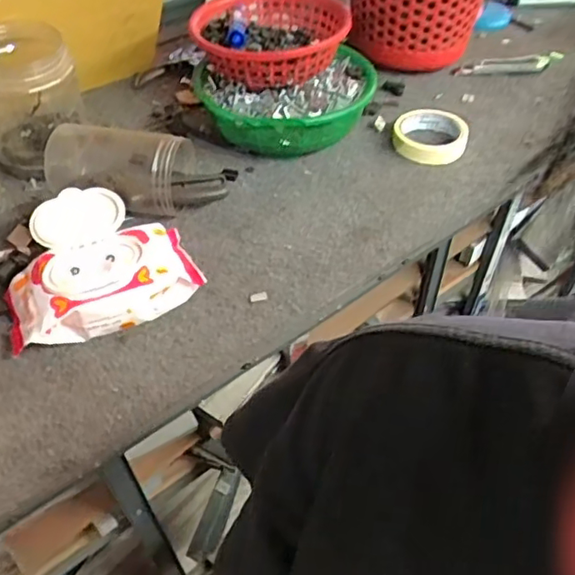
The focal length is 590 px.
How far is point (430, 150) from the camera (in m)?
0.770
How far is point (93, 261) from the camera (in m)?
0.554
